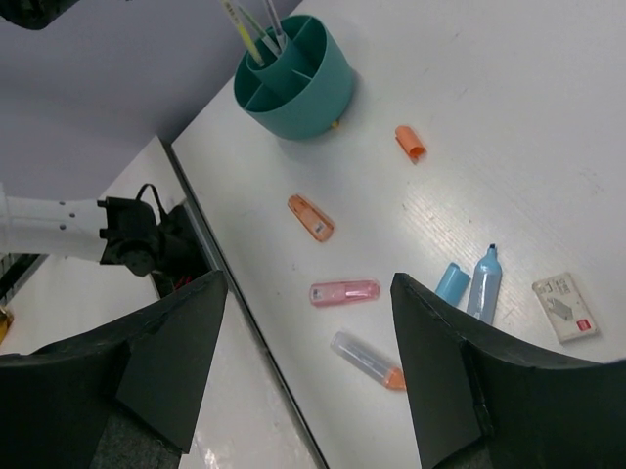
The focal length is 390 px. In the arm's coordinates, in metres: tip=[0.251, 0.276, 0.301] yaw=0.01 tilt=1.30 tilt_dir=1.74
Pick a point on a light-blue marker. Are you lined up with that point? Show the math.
Light-blue marker: at (487, 273)
Where the gripper would land if lowered straight down: (457, 346)
Offset right in the picture ≈ 0.040 m
Offset up in the picture ≈ 0.066 m
Picture right, in the arm's axes = (cos(yaw), sin(yaw)) = (cos(0.01), sin(0.01)) = (1.000, 0.010)
Picture up, in the arm's axes = (-sin(yaw), cos(yaw)) = (-0.010, 1.000)
Move = offset right · picture right + offset up · picture up = 0.040 · (1.000, 0.010) + 0.066 · (-0.010, 1.000) = (0.039, 0.066) m
New position = tip + move = (0.251, 0.276) + (0.039, 0.066) = (0.290, 0.342) m
Distance to move = √(0.039² + 0.066²) = 0.077 m
Lined up (within 0.02 m)? 0.077 ≥ 0.02, so no
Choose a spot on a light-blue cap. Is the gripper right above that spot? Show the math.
Light-blue cap: at (455, 280)
Where the gripper would land if lowered straight down: (457, 346)
Offset right in the picture ≈ 0.010 m
Offset up in the picture ≈ 0.061 m
Picture right, in the arm's axes = (cos(yaw), sin(yaw)) = (cos(0.01), sin(0.01)) = (1.000, 0.010)
Picture up, in the arm's axes = (-sin(yaw), cos(yaw)) = (-0.010, 1.000)
Move = offset right · picture right + offset up · picture up = 0.010 · (1.000, 0.010) + 0.061 · (-0.010, 1.000) = (0.009, 0.061) m
New position = tip + move = (0.251, 0.276) + (0.009, 0.061) = (0.260, 0.337) m
Distance to move = √(0.009² + 0.061²) = 0.062 m
Lined up (within 0.02 m)? 0.062 ≥ 0.02, so no
